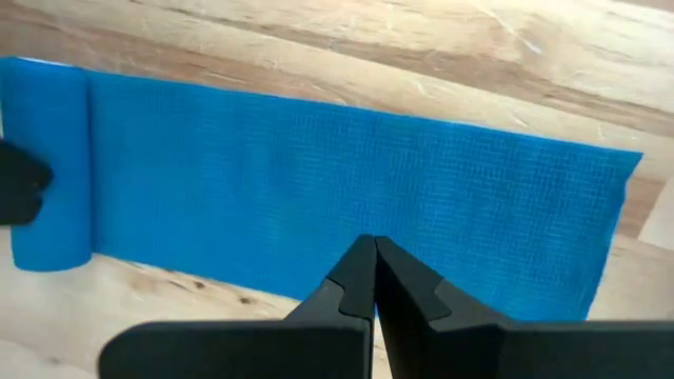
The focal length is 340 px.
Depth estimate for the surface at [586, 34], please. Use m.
I'd say 0.134 m.
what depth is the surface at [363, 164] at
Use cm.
Close to 15.9 cm.
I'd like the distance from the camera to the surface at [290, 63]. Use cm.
Roughly 15.7 cm.
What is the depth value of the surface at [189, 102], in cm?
16.8 cm from the camera.
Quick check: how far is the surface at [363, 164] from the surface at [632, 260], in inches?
About 4.9 in.
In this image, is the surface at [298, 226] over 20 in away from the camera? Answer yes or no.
No.
